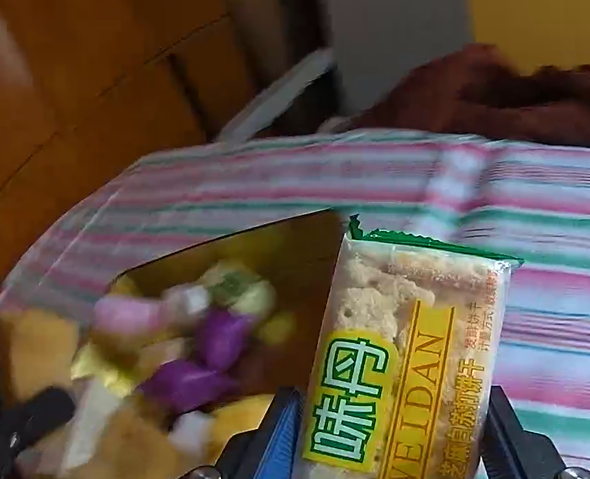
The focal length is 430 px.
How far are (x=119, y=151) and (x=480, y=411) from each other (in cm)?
121.6

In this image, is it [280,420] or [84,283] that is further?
[84,283]

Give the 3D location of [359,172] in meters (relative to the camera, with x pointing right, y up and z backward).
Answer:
(0.072, 0.077, -0.480)

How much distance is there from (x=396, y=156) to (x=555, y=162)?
0.593 ft

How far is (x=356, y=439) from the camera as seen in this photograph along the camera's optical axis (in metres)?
0.10

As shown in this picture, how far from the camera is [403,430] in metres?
0.09

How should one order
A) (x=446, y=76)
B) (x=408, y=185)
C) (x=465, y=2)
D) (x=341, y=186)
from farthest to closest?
(x=465, y=2)
(x=446, y=76)
(x=341, y=186)
(x=408, y=185)

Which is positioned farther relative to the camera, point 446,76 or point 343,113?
point 343,113

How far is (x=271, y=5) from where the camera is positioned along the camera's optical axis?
1.34 metres

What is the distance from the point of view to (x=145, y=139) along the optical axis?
1196 mm

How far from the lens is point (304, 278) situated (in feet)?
1.27

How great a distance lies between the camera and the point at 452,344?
3.95 inches

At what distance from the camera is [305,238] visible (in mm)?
374

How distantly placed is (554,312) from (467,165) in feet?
0.69

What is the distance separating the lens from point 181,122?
1297 millimetres

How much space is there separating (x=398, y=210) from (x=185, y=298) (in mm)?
219

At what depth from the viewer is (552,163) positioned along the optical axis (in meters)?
0.36

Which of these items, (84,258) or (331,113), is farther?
(331,113)

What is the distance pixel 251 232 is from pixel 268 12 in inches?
50.01

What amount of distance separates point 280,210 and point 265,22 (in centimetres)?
118.5

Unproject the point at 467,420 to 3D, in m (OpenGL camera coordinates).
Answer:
(0.041, -0.045, -0.091)

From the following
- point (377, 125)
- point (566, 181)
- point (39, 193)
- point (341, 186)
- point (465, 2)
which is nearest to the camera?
point (566, 181)

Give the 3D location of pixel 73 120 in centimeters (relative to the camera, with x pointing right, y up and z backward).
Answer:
(-60.6, 32.1, -100.1)
